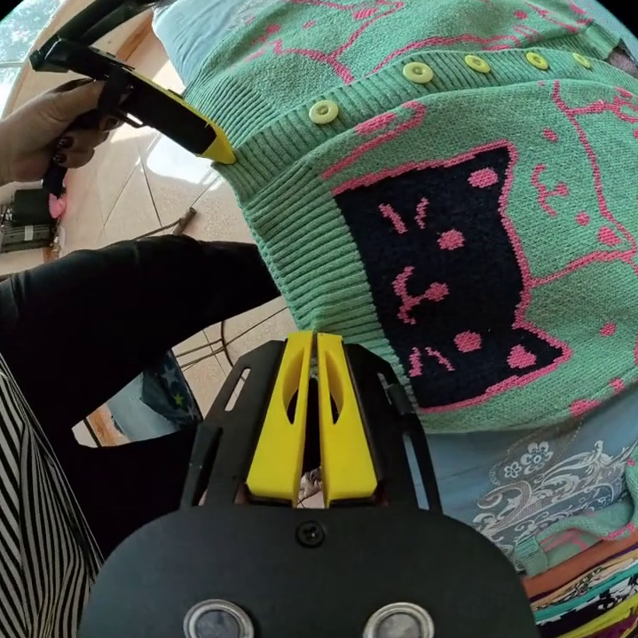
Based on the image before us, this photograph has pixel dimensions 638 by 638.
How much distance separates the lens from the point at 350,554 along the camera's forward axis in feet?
0.118

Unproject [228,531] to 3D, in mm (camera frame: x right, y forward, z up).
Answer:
(-19, 38, -45)

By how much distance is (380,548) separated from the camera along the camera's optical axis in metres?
0.037

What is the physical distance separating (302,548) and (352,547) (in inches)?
0.42

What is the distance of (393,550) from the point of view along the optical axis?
0.119ft

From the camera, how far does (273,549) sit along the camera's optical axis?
3.6 centimetres

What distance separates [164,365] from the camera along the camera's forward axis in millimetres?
333

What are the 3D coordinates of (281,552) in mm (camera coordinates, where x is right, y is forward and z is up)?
(-7, 36, -47)

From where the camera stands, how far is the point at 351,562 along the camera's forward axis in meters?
0.035

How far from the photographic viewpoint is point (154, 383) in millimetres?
318

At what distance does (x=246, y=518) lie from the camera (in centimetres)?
4.1

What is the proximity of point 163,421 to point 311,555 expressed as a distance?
0.395 metres

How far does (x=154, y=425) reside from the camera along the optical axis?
1.091 feet

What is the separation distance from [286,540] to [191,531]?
0.021 m

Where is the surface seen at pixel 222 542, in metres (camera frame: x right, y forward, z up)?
(-0.020, 0.036, -0.046)
